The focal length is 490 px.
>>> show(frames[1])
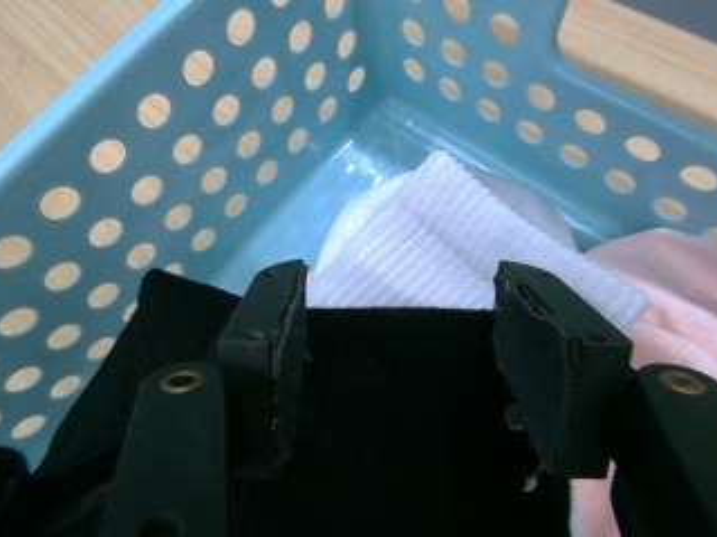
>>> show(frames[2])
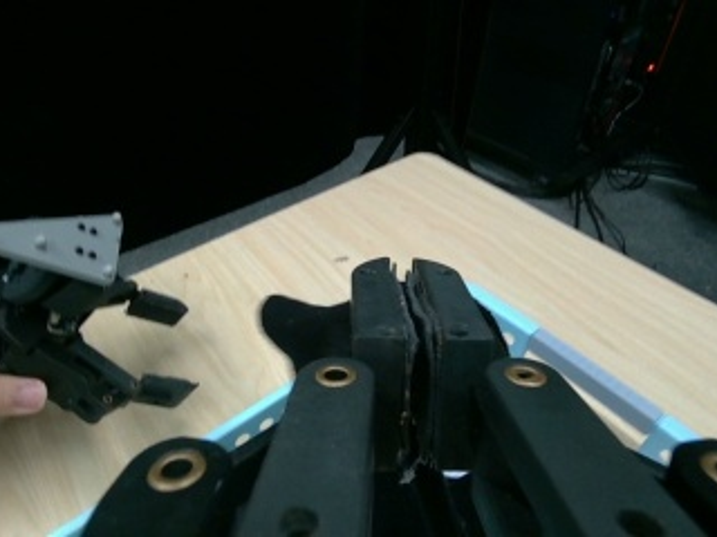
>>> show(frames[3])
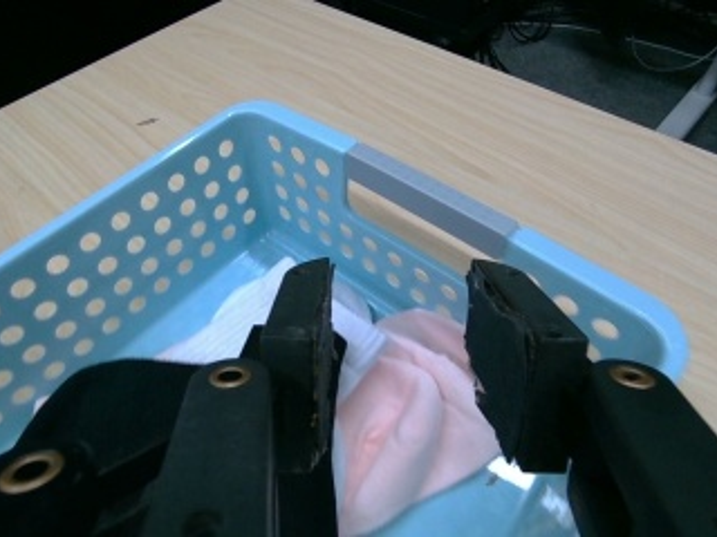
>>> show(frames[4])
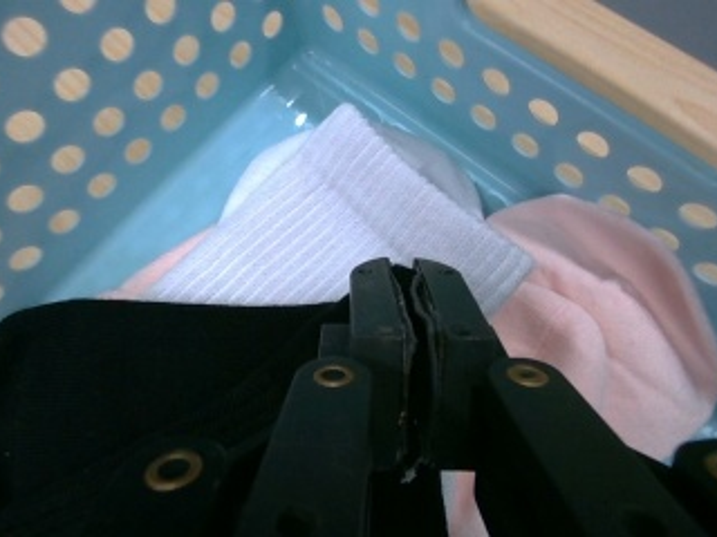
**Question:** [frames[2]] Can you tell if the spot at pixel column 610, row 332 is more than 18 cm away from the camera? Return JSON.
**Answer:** {"result": true}

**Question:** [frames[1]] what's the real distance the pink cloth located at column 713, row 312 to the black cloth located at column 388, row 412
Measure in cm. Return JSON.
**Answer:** {"result_cm": 9.0}

